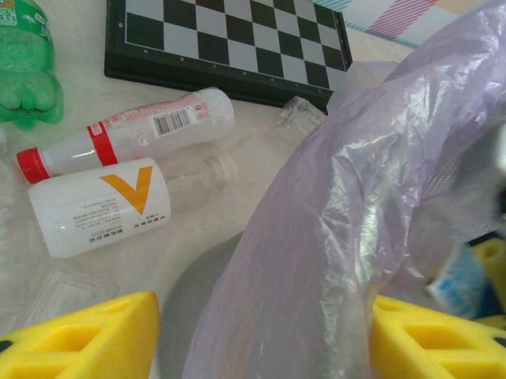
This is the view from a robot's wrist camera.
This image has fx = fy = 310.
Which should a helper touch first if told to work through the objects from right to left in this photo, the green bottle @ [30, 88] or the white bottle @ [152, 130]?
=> the white bottle
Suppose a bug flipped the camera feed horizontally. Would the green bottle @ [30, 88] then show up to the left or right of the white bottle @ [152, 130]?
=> right
